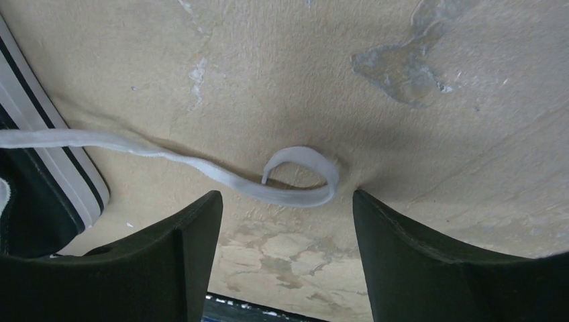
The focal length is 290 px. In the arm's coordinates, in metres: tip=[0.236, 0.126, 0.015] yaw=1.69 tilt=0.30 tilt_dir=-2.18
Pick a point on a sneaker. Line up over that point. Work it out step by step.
Sneaker: at (54, 191)
Where the gripper would land: (288, 190)
Gap right in the image ≈ -0.132 m
Gap up in the image ≈ -0.009 m
Image right, in the arm's axes = (cos(yaw), sin(yaw)) = (cos(1.69), sin(1.69)) = (-0.119, 0.993)
Image up, in the arm's axes = (-sin(yaw), cos(yaw)) = (-0.993, -0.119)
Move = gap right × image right + gap up × image up = -0.132 × (-0.119, 0.993) + (-0.009) × (-0.993, -0.119) = (0.025, -0.130) m
Goal = tip + move = (0.236, 0.126) + (0.025, -0.130) = (0.261, -0.004) m
Distance to move = √(0.025² + (-0.130)²) = 0.132 m
Lined up to begin with (within 0.02 m)? 0.132 ≥ 0.02, so no
